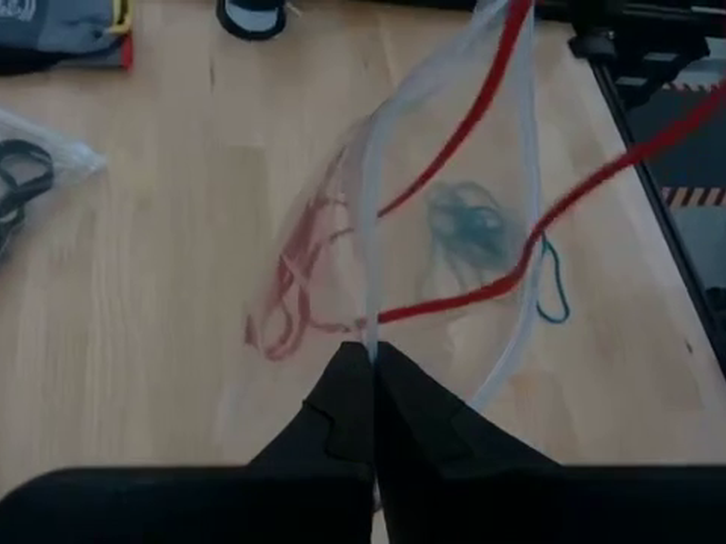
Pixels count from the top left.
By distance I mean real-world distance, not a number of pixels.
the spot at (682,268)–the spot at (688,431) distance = 154 mm
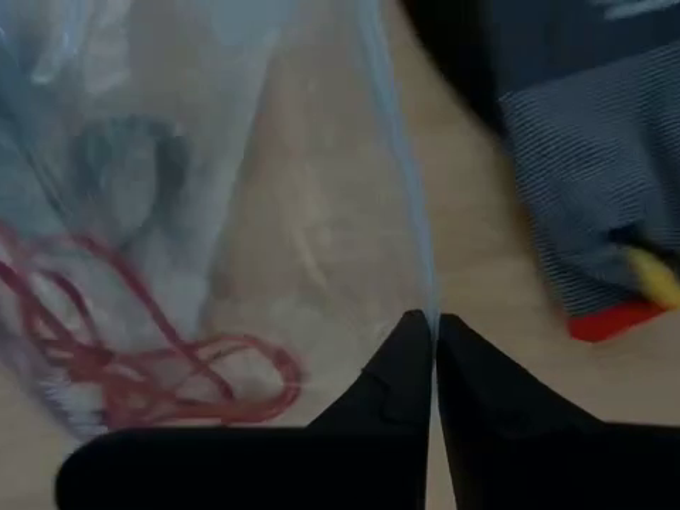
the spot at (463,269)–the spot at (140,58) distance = 124 mm
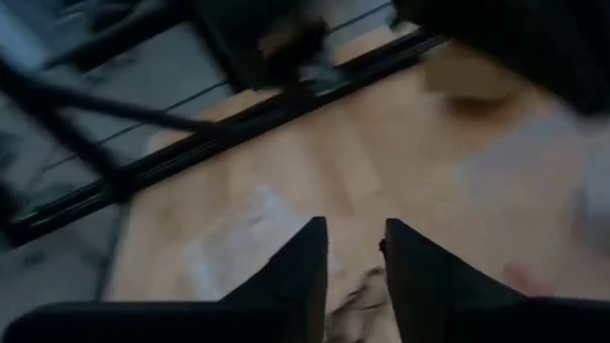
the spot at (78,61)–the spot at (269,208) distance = 683 mm
